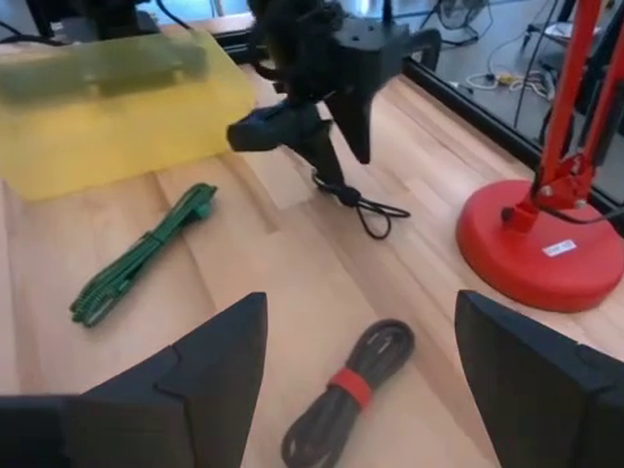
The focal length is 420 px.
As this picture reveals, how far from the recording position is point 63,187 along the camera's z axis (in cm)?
41.1

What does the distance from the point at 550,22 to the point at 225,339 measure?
11.692 ft

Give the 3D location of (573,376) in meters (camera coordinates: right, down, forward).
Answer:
(0.040, 0.022, 0.063)

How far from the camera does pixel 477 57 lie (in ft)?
8.844

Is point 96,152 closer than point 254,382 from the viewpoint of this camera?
No

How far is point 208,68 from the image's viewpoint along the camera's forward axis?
545 mm

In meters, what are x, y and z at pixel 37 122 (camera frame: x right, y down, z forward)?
(-0.315, -0.127, 0.491)

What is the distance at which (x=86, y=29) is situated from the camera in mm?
545

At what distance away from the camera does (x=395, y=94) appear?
587 millimetres

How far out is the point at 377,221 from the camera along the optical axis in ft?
1.346

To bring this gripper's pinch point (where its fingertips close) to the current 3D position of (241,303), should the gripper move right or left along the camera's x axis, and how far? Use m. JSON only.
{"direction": "left", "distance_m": 0.030}

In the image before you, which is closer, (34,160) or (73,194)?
(34,160)

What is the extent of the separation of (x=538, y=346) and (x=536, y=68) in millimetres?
3065

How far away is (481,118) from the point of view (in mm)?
529

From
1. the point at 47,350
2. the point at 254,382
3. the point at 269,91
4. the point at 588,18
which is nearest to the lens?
the point at 254,382

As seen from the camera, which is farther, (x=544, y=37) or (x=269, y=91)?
(x=544, y=37)

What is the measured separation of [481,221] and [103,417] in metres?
0.386

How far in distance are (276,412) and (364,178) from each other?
10.38 inches

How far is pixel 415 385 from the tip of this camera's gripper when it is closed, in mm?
216

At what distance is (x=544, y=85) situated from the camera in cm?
244.8

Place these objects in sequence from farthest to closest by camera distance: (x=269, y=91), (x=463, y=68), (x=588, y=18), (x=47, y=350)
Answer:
(x=463, y=68), (x=269, y=91), (x=47, y=350), (x=588, y=18)

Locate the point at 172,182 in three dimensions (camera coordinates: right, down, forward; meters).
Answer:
(-0.142, -0.052, 0.436)

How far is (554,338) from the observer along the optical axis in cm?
7.6

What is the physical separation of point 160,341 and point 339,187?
0.699ft

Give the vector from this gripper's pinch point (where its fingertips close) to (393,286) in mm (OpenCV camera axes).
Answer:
(55, 26, 248)

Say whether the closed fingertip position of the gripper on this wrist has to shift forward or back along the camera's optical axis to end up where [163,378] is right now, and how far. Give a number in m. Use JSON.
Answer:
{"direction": "back", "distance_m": 0.047}

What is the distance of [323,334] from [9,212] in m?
0.314
